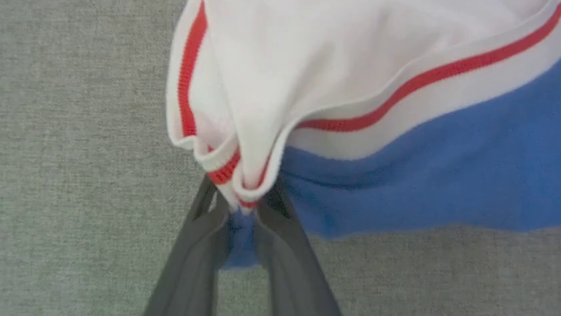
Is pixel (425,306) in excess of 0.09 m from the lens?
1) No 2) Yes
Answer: 2
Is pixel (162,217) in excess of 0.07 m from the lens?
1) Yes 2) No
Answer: 1
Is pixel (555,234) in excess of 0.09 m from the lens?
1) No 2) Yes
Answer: 2
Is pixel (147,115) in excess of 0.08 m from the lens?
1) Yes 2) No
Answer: 1
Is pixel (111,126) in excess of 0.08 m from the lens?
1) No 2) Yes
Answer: 2
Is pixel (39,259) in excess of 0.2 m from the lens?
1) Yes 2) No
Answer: 2
